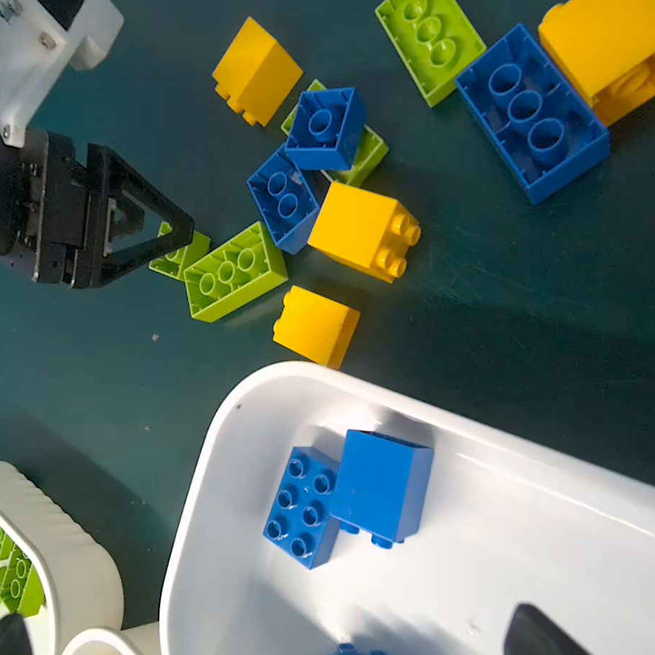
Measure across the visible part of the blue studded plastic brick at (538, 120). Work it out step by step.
True size ≈ 6.8 cm
Opposite edges: (490, 48), (576, 176)
Size in the image = √((576 - 490)² + (176 - 48)²) = 154 px
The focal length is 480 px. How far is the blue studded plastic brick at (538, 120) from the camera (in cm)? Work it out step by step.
Depth = focal length × true size / size in the image = 480 × 6.8 / 154 = 21.2 cm
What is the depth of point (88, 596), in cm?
31.2
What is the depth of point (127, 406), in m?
0.37
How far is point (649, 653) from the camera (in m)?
0.17
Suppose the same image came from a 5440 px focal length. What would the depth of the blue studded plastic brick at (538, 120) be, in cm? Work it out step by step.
Depth = focal length × true size / size in the image = 5440 × 6.8 / 154 = 240.2 cm
